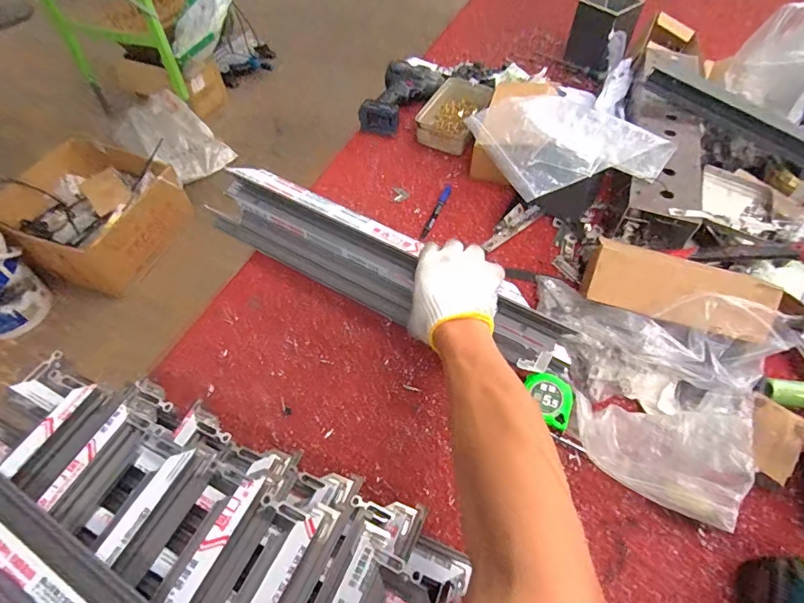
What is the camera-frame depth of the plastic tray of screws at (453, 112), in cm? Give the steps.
Edge pixels: (467, 80), (433, 148)
Physical size across the line of sight ≈ 14.5 cm
Apparent size = √((467 - 433)² + (148 - 80)²) = 76 px
Focal length ≈ 450 px
Depth = focal length × physical size / apparent size = 450 × 14.5 / 76 = 85.9 cm
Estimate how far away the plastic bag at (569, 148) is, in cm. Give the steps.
Edge pixels: (498, 170), (671, 141)
Physical size across the line of sight ≈ 27.8 cm
Apparent size = √((671 - 498)² + (170 - 141)²) = 175 px
Depth = focal length × physical size / apparent size = 450 × 27.8 / 175 = 71.5 cm
